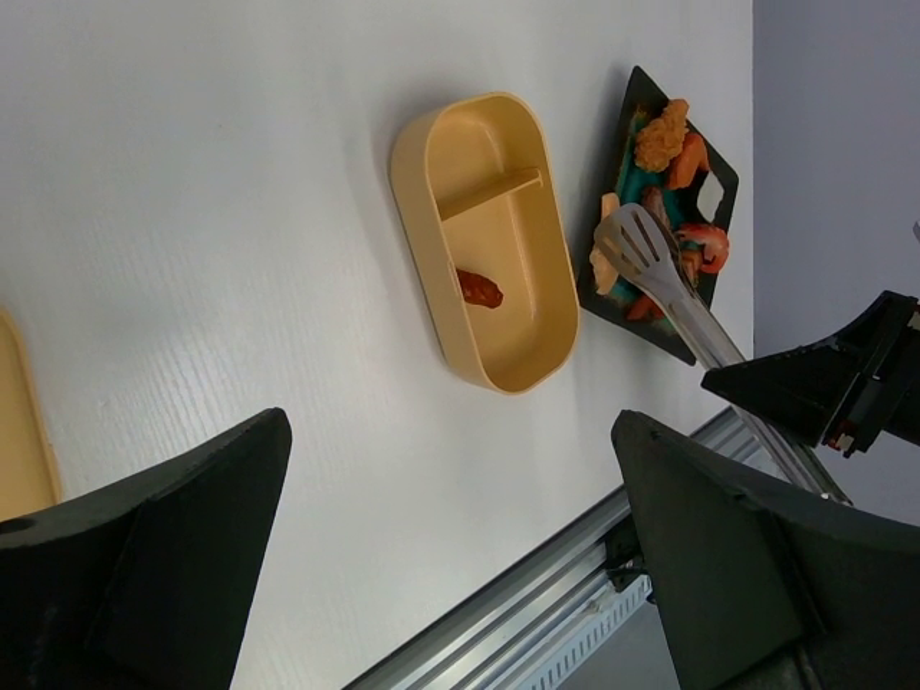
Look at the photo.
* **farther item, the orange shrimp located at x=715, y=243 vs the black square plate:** The orange shrimp.
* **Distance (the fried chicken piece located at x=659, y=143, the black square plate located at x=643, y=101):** 4.2 cm.
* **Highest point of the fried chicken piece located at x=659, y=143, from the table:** 4.5 cm.
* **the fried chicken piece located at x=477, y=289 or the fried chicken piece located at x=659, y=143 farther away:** The fried chicken piece located at x=659, y=143.
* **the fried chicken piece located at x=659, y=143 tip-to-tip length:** 6.0 cm.
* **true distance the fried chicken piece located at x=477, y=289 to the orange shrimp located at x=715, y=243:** 30.7 cm.
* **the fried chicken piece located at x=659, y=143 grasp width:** 3.4 cm.
